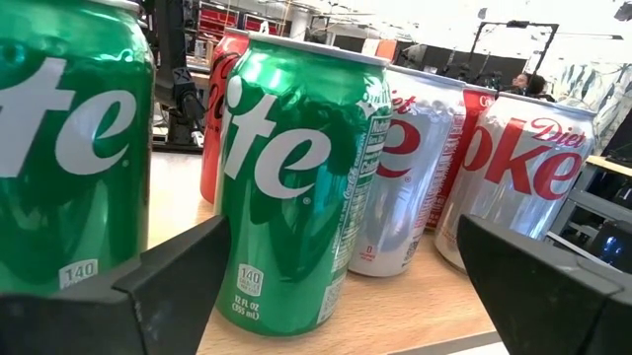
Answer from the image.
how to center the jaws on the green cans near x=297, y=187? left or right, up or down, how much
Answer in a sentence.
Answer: Go 1.6cm to the left and 1.2cm up.
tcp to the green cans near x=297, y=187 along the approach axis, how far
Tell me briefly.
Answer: Approximately 0.8cm.
